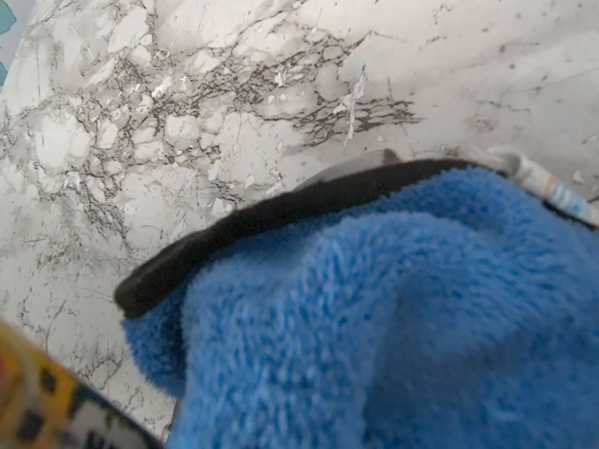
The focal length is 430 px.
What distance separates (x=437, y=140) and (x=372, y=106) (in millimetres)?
37

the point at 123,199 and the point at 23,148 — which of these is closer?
the point at 123,199

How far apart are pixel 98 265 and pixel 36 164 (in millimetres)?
168

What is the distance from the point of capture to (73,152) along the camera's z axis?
1.193 feet

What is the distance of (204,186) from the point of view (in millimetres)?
259

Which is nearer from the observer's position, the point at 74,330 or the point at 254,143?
the point at 254,143

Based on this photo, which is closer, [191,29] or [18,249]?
[191,29]

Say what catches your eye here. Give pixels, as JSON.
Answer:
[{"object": "blue rag", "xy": [391, 363]}]

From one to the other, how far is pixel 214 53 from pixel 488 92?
0.601ft

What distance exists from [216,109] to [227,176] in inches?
1.92

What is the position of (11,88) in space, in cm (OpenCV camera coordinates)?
(-34.8, -15.3, 48.6)

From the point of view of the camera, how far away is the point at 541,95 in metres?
0.17

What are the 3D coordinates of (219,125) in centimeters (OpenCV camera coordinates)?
(-5.1, -6.0, 26.5)

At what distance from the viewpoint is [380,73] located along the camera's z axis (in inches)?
8.15

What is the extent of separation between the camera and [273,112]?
0.789ft

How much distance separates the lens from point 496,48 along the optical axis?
179 mm

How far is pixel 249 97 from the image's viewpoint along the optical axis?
25.5cm

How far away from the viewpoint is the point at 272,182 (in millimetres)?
230
